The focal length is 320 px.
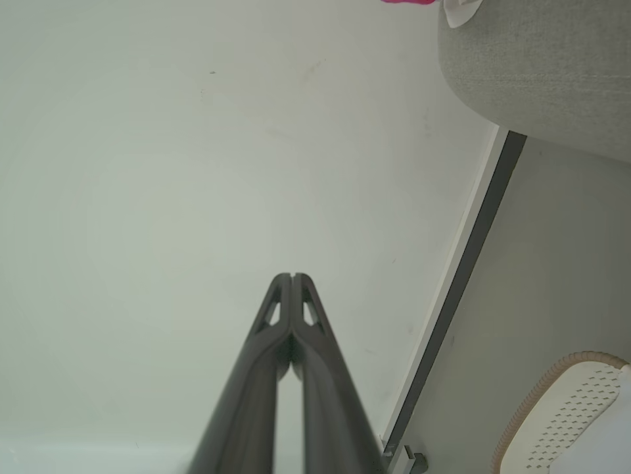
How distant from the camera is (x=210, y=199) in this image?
0.622 meters

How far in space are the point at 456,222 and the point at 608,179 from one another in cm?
26.8

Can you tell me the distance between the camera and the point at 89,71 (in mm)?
504

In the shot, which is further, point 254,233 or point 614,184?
point 254,233

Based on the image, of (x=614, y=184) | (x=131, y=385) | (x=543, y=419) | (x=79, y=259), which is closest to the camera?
(x=543, y=419)

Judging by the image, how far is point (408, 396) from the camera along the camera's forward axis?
3.060 feet

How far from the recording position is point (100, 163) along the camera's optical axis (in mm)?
565

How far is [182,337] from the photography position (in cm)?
75.4

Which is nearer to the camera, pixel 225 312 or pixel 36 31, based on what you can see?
pixel 36 31

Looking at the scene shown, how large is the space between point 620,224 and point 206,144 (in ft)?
2.164

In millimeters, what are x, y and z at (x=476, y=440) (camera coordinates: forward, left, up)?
(694, -364, -457)

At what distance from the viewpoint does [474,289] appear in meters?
0.762

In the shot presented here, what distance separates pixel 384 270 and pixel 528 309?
0.936ft

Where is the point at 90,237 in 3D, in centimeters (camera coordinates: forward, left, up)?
(61.9, 45.6, -0.1)

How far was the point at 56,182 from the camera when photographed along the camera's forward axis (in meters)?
0.567

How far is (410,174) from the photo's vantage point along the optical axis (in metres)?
0.654

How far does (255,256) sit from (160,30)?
42.2cm

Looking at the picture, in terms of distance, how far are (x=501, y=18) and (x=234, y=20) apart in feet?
1.354

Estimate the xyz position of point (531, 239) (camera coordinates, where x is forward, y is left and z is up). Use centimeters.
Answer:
(62.0, -40.6, -0.5)

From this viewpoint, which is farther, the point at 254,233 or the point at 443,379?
the point at 443,379

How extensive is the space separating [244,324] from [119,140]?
0.467 meters

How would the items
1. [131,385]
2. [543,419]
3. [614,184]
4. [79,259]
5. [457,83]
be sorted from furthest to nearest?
1. [131,385]
2. [79,259]
3. [614,184]
4. [543,419]
5. [457,83]

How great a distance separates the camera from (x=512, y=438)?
43.2 cm
